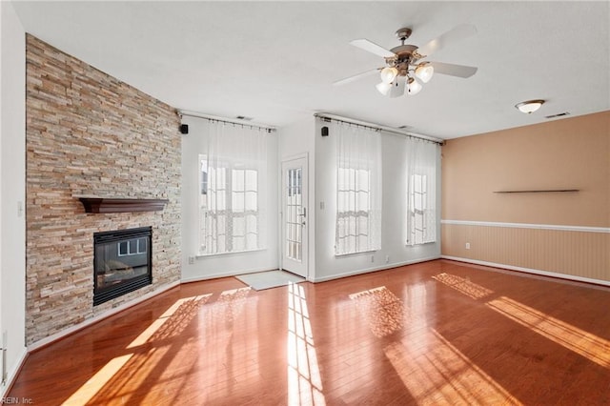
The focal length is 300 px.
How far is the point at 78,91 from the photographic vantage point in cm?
302

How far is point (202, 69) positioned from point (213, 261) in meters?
3.01

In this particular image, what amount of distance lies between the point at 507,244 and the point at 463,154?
202 cm

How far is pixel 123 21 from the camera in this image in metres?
2.33

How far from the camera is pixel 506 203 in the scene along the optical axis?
582 centimetres

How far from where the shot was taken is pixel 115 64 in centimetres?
307

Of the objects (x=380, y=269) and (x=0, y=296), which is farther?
(x=380, y=269)

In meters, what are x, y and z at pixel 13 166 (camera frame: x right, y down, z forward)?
(-2.20, -0.28, 2.27)

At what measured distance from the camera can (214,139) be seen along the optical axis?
4.87 m

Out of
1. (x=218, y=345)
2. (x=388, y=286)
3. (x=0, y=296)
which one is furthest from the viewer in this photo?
(x=388, y=286)

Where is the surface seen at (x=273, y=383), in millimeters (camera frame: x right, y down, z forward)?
(-229, 1297, 2152)

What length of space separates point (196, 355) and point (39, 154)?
2.23 meters

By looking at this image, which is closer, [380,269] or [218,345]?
[218,345]

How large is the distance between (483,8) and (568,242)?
4.76m

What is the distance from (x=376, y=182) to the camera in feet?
18.2

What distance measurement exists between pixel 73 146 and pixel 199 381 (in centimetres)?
254

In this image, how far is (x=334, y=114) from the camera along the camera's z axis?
16.0 feet

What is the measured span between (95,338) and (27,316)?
0.57m

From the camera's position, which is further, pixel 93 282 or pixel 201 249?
pixel 201 249

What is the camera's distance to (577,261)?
498 cm

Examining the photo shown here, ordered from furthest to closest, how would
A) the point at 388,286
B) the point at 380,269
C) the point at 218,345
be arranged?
the point at 380,269, the point at 388,286, the point at 218,345

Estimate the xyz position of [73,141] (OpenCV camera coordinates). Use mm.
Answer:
(-2295, -611, 2977)

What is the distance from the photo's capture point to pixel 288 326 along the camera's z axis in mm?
3133
